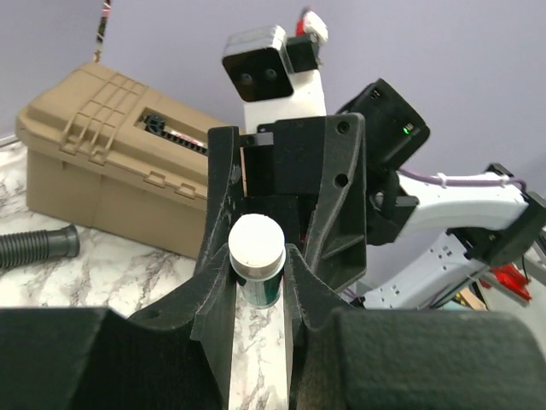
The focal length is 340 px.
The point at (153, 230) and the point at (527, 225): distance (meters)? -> 0.572
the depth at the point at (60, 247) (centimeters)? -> 51.0
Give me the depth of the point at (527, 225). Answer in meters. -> 0.417
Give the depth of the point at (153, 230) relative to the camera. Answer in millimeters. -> 605
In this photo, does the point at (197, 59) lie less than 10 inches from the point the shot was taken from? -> nope
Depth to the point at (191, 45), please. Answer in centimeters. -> 72.8
